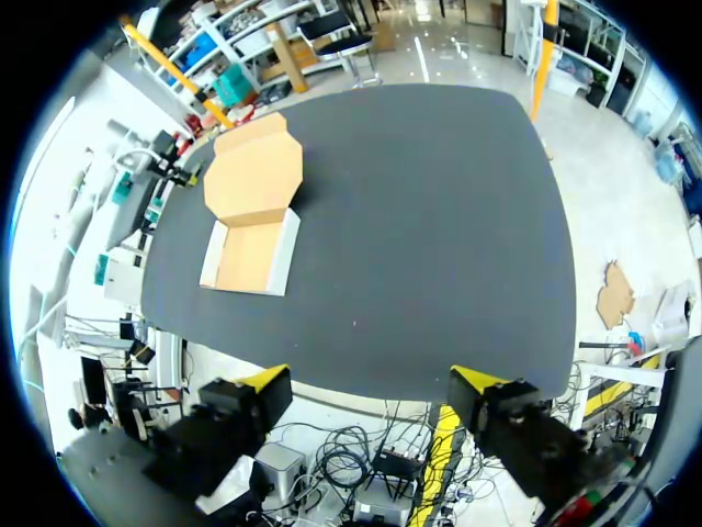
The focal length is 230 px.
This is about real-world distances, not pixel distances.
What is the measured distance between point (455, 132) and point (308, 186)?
311 millimetres

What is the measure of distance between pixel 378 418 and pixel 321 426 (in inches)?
11.09

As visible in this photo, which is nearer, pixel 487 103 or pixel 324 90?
pixel 487 103

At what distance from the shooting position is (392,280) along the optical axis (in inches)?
12.81

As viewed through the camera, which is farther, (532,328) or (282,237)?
(282,237)

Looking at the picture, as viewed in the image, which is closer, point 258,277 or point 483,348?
point 483,348

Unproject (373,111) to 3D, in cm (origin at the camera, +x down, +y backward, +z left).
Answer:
(-39.1, -42.2, -1.5)

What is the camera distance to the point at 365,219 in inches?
14.06

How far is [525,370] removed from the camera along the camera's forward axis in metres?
0.25

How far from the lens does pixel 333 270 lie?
0.35 meters

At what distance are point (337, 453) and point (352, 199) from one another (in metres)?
1.06

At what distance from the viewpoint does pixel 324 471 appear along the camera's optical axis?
822mm

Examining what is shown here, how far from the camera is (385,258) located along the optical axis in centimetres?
33.5

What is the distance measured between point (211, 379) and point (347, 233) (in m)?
1.60

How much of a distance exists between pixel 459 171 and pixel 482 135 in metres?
0.12

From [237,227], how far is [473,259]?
1.485 feet

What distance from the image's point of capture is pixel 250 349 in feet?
1.18

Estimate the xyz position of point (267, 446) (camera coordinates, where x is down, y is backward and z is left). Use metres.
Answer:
(0.849, -0.882, 0.515)

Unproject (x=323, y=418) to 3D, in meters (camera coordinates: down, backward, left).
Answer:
(0.643, -0.932, 0.206)

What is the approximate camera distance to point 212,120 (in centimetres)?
185.8

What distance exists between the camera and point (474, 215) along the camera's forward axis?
1.038ft

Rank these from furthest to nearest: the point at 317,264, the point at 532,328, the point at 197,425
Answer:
the point at 317,264
the point at 532,328
the point at 197,425

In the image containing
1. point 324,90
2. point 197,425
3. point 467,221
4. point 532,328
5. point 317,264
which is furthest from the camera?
point 324,90
